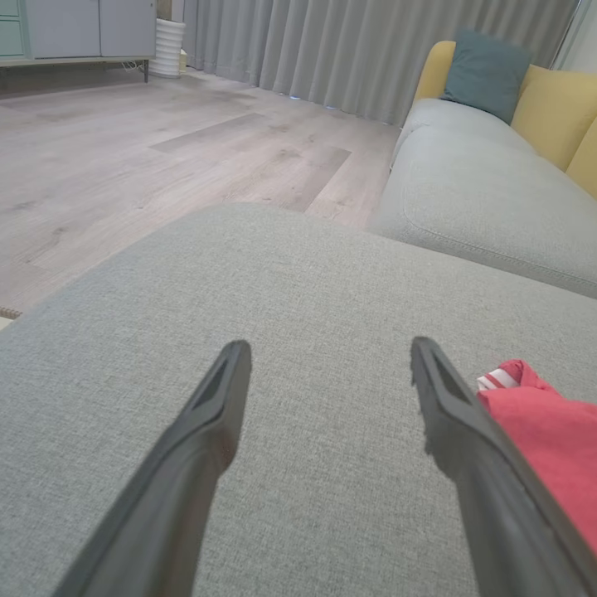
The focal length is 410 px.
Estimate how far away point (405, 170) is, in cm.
97.9
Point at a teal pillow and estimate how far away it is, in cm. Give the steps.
Location: (488, 67)
Opposite edges: (451, 64), (519, 86)
Span in the image = sqrt((519 - 451)**2 + (86 - 64)**2) = 71 px
Real span ~ 43.8 cm
Distance = focal length * real span / span in the image = 410 * 43.8 / 71 = 252.9 cm
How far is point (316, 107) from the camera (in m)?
3.388
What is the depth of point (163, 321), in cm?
28.4
